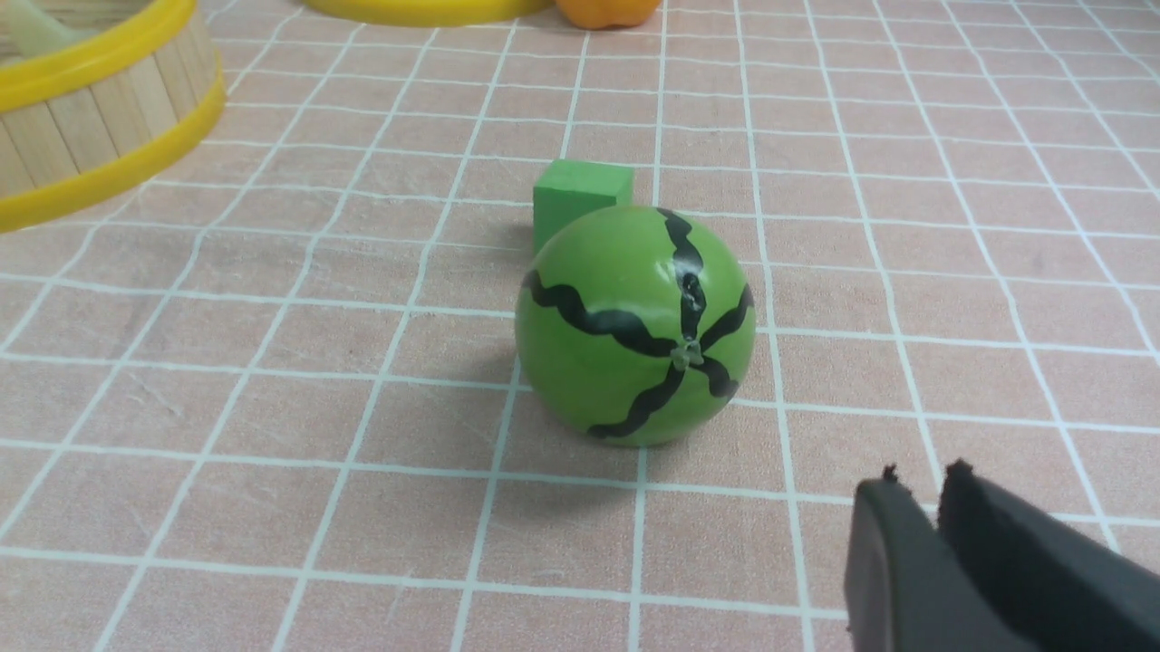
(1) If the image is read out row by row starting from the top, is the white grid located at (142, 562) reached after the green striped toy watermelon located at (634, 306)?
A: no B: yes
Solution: B: yes
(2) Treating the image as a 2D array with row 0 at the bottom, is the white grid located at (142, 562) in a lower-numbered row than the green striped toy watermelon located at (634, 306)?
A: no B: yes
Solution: B: yes
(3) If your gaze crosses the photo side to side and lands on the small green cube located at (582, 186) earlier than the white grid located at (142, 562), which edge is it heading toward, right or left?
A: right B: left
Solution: B: left
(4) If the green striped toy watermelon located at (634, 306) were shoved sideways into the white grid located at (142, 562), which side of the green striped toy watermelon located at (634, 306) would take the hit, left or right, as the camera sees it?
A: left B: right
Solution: A: left
